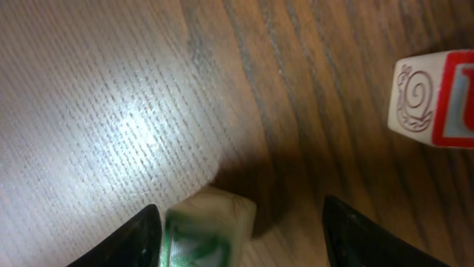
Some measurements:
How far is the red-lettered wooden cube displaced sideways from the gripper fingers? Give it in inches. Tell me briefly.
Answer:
2.5 inches to the right, roughly.
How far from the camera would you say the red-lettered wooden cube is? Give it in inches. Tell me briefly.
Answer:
It's about 3.0 inches away.
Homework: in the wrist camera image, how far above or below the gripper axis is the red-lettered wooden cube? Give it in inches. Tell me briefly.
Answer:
1.9 inches up.
